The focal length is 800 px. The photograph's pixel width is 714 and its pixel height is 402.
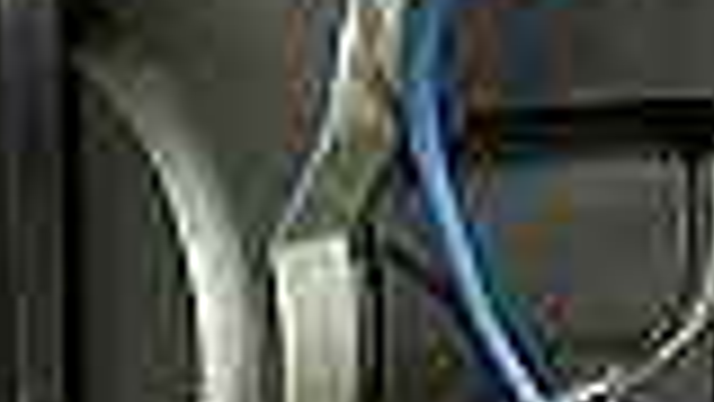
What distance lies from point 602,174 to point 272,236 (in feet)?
0.314

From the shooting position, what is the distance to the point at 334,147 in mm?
120

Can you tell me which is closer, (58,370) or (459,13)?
(459,13)

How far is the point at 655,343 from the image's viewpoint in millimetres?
222

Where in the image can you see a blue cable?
(477,290)

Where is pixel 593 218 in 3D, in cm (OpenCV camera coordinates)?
(5.4, 0.5, 18.7)

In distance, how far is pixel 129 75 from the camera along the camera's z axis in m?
0.146

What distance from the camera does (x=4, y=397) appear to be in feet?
0.530

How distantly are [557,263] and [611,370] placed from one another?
0.051 meters

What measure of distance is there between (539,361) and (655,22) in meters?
0.075

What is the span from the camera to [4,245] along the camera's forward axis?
0.501 ft

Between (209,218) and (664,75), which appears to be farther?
(664,75)

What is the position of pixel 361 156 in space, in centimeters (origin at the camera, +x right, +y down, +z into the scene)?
(0.1, -0.7, 12.5)

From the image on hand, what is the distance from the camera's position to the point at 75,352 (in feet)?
0.556

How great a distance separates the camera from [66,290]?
6.63 inches

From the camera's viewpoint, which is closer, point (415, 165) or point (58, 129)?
point (415, 165)

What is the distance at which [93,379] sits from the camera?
16.5 cm

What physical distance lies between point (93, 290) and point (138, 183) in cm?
3.1
